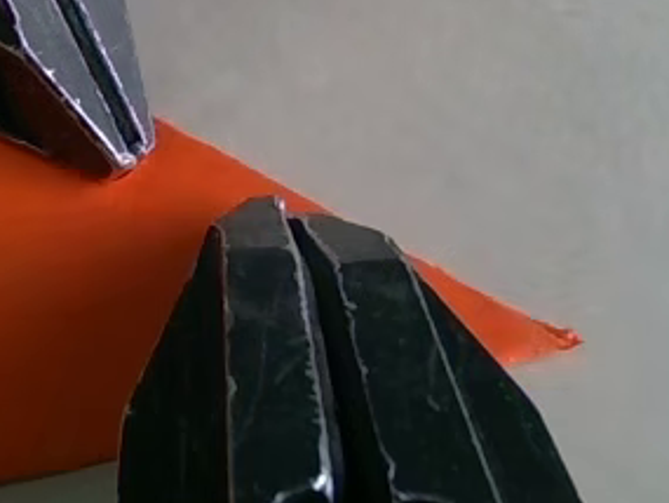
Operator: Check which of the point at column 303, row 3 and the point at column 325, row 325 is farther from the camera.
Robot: The point at column 303, row 3
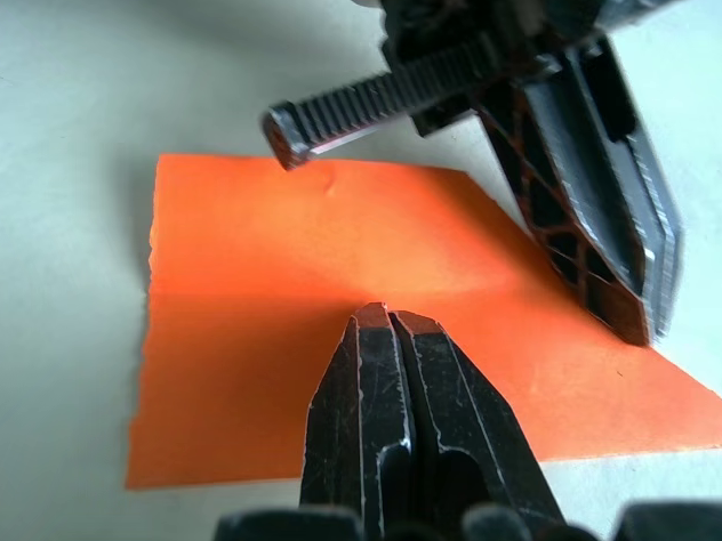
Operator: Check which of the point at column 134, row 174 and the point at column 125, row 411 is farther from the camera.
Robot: The point at column 134, row 174
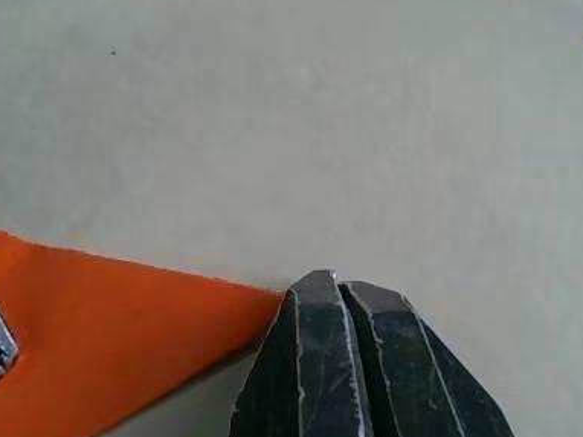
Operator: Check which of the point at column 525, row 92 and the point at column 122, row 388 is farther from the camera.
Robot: The point at column 525, row 92
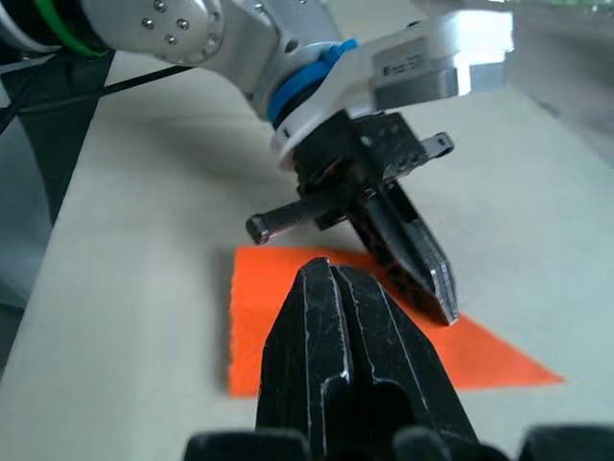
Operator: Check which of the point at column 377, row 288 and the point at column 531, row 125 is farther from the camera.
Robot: The point at column 531, row 125
